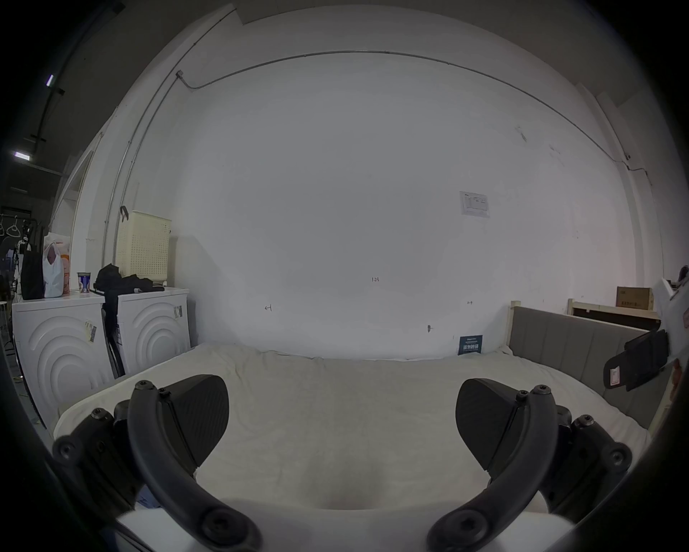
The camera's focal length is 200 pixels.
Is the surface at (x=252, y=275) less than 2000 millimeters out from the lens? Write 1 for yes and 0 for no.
1
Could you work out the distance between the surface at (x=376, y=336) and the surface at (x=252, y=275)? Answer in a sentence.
The real-world distance between the surface at (x=376, y=336) and the surface at (x=252, y=275) is approximately 853 millimeters.
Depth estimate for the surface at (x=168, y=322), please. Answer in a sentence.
The range from the camera to the surface at (x=168, y=322) is 927 millimeters.
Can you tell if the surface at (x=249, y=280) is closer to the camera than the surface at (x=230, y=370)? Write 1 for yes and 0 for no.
0
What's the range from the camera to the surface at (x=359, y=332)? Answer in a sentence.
Along the camera's viewing axis, the surface at (x=359, y=332) is 1169 millimeters out.
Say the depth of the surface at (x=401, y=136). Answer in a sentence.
In this image, the depth of the surface at (x=401, y=136) is roughly 1150 millimeters.
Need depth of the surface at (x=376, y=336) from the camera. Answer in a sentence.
From the lens, the surface at (x=376, y=336) is about 1163 millimeters away.
